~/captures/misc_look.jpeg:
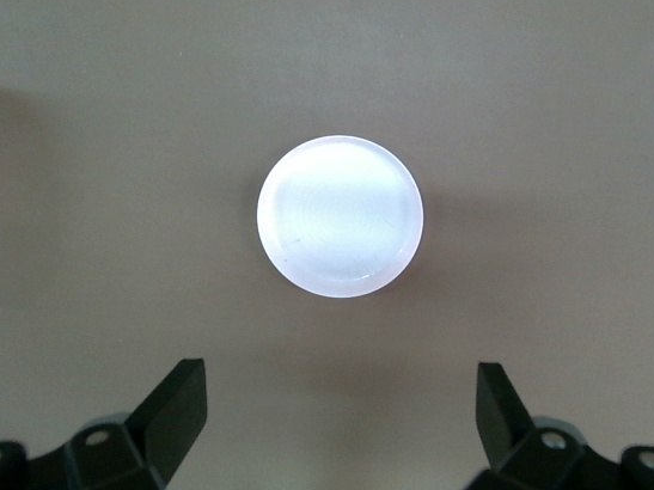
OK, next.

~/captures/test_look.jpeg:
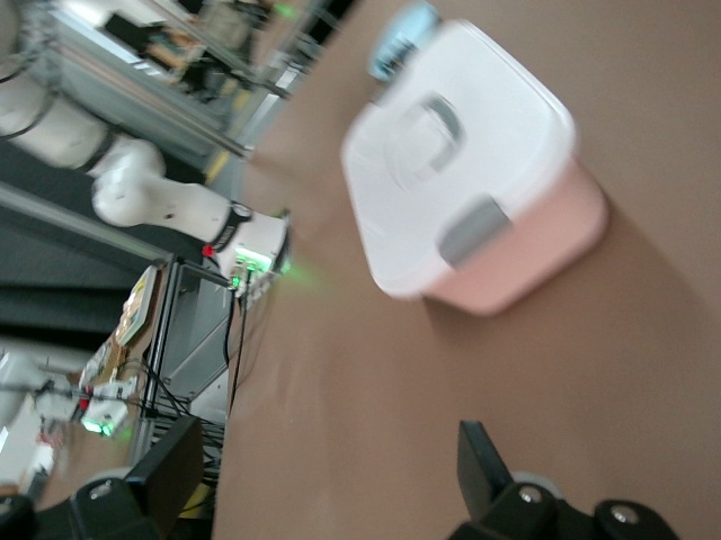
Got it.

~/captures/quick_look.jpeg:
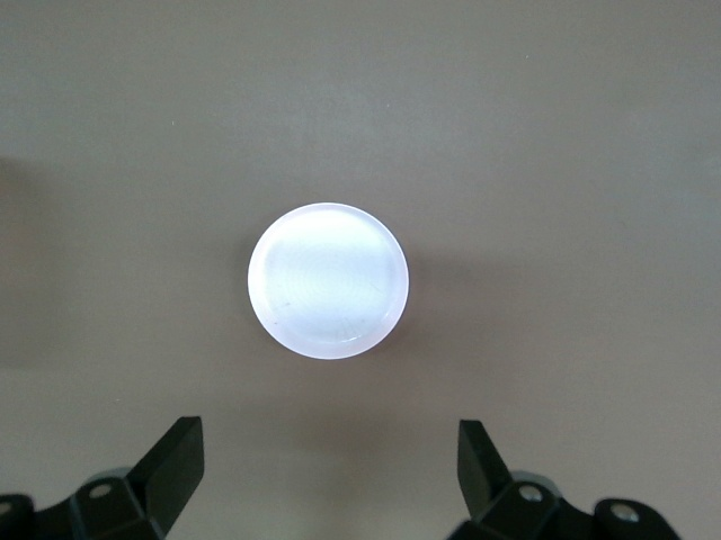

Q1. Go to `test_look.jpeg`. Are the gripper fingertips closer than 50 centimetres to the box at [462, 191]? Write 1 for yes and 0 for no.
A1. 1

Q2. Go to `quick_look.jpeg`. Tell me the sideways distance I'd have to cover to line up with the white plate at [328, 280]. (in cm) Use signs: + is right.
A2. -2.7

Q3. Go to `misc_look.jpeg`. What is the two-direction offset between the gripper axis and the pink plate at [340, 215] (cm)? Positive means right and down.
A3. -2.7, -0.5

